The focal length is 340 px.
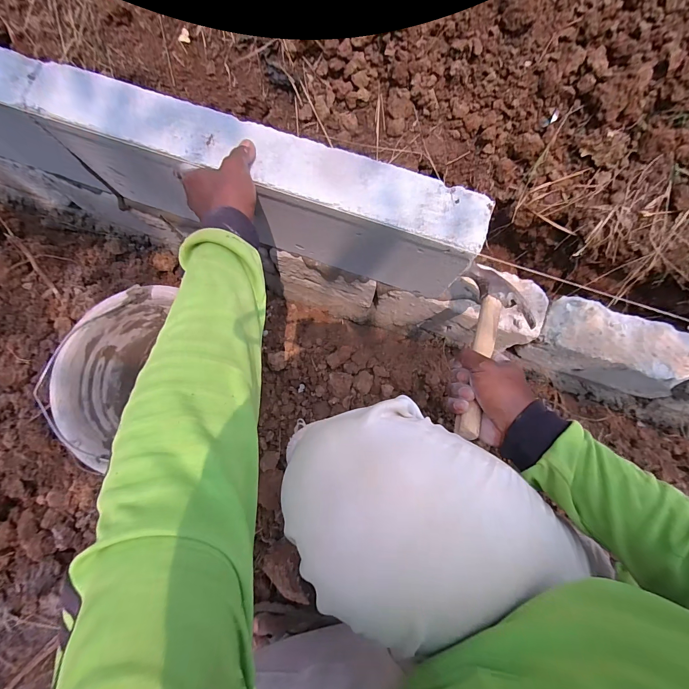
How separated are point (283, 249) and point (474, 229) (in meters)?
0.33

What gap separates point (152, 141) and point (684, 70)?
0.72m

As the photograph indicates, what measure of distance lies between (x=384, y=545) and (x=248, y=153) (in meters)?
0.42

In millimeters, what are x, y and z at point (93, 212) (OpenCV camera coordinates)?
(-575, -303, 774)

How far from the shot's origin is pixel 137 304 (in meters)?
0.50

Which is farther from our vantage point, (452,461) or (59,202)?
(59,202)

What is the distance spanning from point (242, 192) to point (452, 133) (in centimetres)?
39.4

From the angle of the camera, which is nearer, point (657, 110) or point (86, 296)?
point (657, 110)

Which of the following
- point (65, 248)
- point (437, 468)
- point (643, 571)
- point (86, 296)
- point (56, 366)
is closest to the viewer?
point (437, 468)

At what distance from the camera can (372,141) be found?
58.4 cm

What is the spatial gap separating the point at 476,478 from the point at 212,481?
0.606ft

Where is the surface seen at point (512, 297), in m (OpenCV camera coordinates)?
(0.238, -0.067, 0.479)

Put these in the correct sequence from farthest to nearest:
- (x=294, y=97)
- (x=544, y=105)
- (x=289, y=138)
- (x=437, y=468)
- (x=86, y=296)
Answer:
(x=86, y=296), (x=294, y=97), (x=544, y=105), (x=289, y=138), (x=437, y=468)

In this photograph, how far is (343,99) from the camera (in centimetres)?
56.4

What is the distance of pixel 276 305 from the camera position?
2.268ft

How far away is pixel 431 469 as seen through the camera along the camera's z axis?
22.6 cm

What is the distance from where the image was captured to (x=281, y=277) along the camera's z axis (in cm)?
73.4

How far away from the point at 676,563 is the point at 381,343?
488 millimetres

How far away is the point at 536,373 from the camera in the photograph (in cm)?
70.3

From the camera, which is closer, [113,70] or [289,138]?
[289,138]

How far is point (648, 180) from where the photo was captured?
527 mm

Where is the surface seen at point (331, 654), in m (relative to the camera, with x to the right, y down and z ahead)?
(-0.014, 0.337, 0.368)

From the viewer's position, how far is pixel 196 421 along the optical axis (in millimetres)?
236
